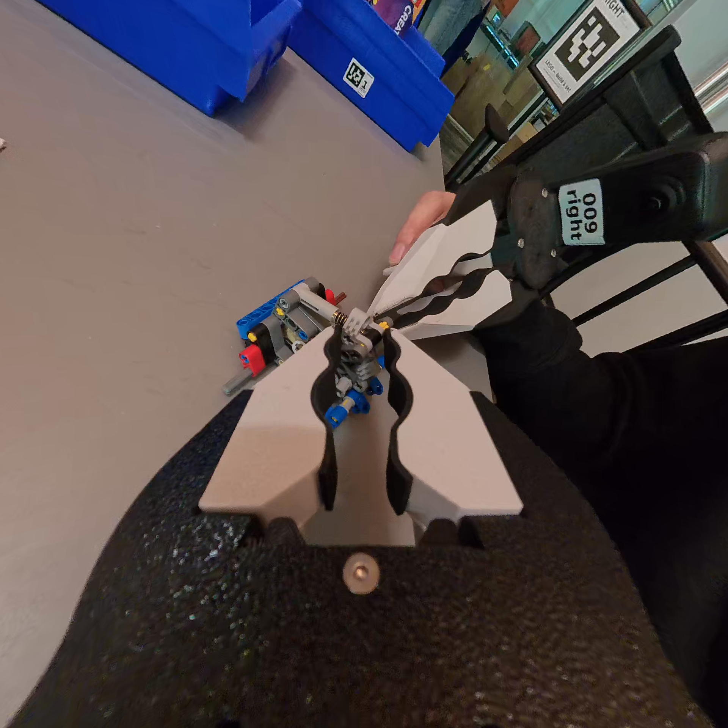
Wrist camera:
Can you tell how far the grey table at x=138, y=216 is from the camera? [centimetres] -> 16.6 cm
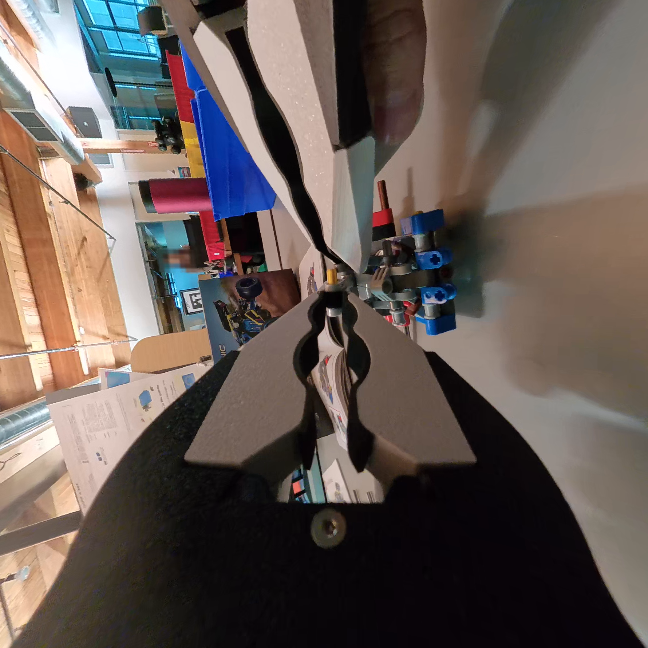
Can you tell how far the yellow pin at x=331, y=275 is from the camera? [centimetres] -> 14.1 cm
